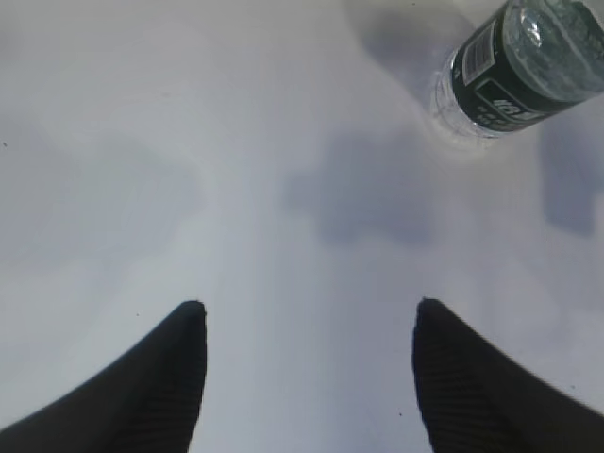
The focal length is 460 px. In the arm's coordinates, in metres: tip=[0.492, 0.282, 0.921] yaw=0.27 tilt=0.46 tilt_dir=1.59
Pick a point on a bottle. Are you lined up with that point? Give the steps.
Bottle: pixel (531, 63)
Going straight down, the gripper lands at: (275, 286)
Error right in the picture: about 0.100 m
Error up in the picture: about 0.100 m
Picture right, in the arm's axes = (cos(yaw), sin(yaw)) = (cos(0.27), sin(0.27)) = (0.964, 0.267)
Picture up, in the arm's axes = (-sin(yaw), cos(yaw)) = (-0.267, 0.964)
Move = error right * picture right + error up * picture up = 0.100 * (0.964, 0.267) + 0.100 * (-0.267, 0.964) = (0.070, 0.123) m
Target = tip + move = (0.492, 0.282) + (0.070, 0.123) = (0.562, 0.405) m
Distance to move = sqrt(0.070^2 + 0.123^2) = 0.142 m
Lined up (within 0.02 m)? 0.142 >= 0.02, so no
